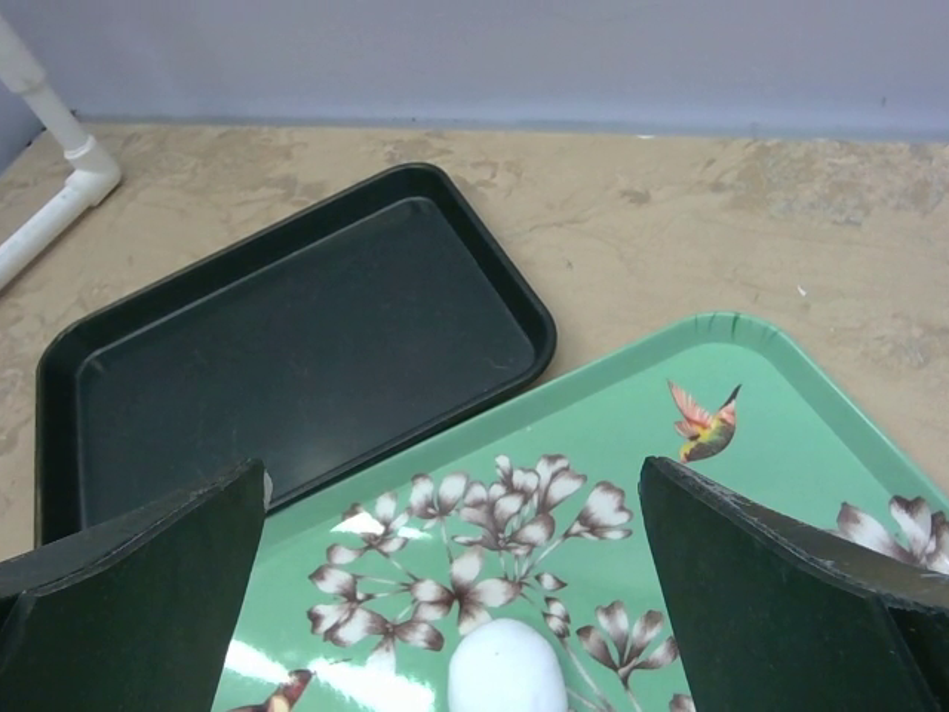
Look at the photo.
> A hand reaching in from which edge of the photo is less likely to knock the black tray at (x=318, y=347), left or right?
Right
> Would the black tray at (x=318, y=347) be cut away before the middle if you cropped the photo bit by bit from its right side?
No
